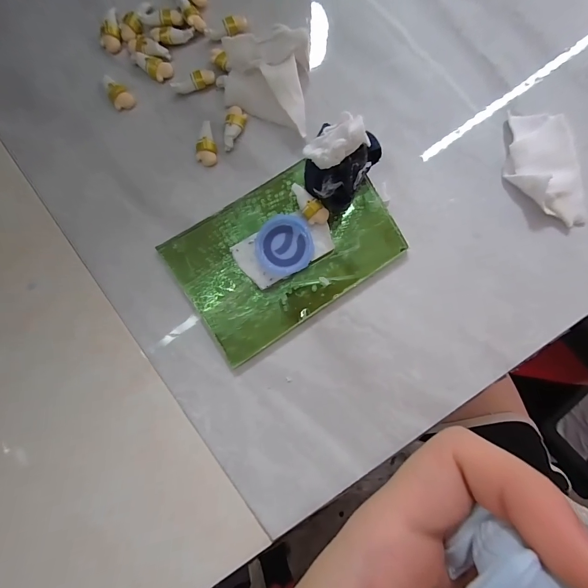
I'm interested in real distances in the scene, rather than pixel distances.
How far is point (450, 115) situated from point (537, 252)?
79mm

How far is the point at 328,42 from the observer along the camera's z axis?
0.514ft

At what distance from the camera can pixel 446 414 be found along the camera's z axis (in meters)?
0.15

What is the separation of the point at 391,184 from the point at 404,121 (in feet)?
0.11

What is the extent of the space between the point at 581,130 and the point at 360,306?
0.14 meters

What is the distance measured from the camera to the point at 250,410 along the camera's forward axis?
0.15 m

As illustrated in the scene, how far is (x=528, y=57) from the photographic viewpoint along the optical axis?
6.03 inches

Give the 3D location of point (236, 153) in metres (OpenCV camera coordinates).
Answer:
(-0.029, -0.071, 0.157)

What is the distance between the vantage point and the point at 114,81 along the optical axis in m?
0.15

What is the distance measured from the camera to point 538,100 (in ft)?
0.50

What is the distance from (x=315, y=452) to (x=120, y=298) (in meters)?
0.12

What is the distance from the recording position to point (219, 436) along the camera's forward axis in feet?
0.49

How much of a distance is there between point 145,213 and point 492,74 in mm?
185

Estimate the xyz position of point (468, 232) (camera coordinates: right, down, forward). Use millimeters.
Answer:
(84, -29, 150)

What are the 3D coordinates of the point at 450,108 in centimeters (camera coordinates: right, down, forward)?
(7.8, -9.2, 15.4)

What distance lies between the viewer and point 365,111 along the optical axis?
0.16 m

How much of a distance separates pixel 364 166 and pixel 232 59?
0.272 ft

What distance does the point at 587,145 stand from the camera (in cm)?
15.1
